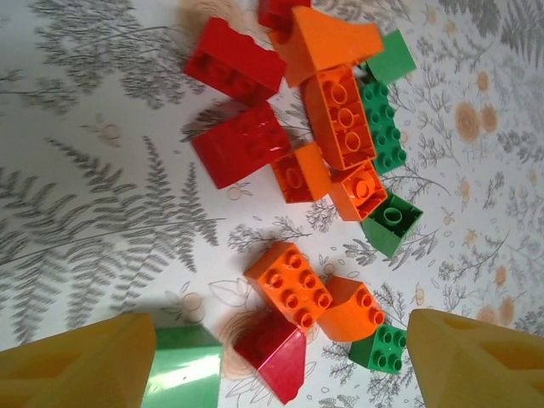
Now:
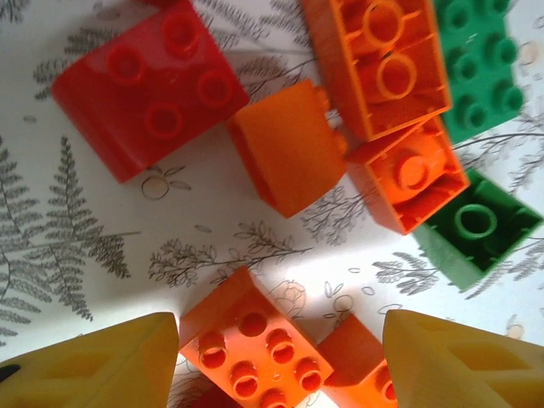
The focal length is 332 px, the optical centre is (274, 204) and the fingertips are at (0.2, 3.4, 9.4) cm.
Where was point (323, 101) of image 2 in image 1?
[320, 152]
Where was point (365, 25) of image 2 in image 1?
[338, 118]
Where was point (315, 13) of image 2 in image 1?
[313, 110]
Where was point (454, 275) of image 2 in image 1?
[385, 248]
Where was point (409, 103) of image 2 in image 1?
[358, 155]
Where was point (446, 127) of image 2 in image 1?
[374, 166]
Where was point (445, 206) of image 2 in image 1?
[378, 207]
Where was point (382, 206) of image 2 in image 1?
[349, 205]
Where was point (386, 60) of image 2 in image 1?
[347, 134]
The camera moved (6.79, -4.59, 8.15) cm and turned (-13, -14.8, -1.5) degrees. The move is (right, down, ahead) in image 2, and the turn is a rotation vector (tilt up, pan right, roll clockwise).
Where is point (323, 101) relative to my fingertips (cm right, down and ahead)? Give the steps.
In image 1: (320, 152)
Lens distortion: small
Without the rotation = (320, 152) rotated by (13, 14.8, 1.5) degrees = (422, 65)
Disparity in x = 422 - 323 = 99 px
Pixels from centre = 422 - 274 = 148 px
Depth = (focal length * move right - pixels from centre * move ahead) / disparity = (332 * 6.79 - 148 * 8.15) / 99 = (2254.28 - 1206.2) / 99 = 1048.08 / 99 = 10.6 cm
Right of the camera = (x - centre x) * depth / focal length = (323 - 274) * 10.6 / 332 = 1.6 cm
Down from the camera = (y - centre y) * depth / focal length = (101 - 204) * 10.6 / 332 = -3.3 cm
Offset = (right, down, depth) - fingertips = (1.6, -3.3, 10.6) - (0.2, 3.4, 9.4) = (1.4, -6.7, 1.2) cm
Would the fingertips close on that exact spot? no
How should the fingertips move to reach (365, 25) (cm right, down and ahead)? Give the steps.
In image 1: (338, 118)
Lens distortion: small
Without the rotation = (338, 118) rotated by (13, 14.8, 1.5) degrees = (450, 21)
Disparity in x = 450 - 365 = 85 px
Pixels from centre = 450 - 274 = 176 px
Depth = (focal length * move right - pixels from centre * move ahead) / disparity = (332 * 6.79 - 176 * 8.15) / 85 = (2254.28 - 1434.4) / 85 = 819.88 / 85 = 9.6 cm
Right of the camera = (x - centre x) * depth / focal length = (365 - 274) * 9.6 / 332 = 2.6 cm
Down from the camera = (y - centre y) * depth / focal length = (25 - 204) * 9.6 / 332 = -5.2 cm
Offset = (right, down, depth) - fingertips = (2.6, -5.2, 9.6) - (0.2, 3.4, 9.4) = (2.4, -8.6, 0.2) cm
Would the fingertips close on that exact spot? no
